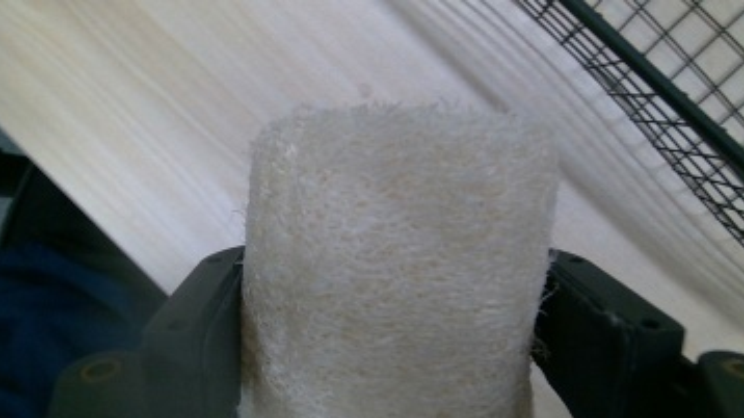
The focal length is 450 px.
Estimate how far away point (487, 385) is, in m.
0.074
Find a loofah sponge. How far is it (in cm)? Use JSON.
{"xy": [402, 202], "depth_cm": 6.7}
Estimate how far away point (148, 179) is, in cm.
23.7
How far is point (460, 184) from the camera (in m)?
0.067
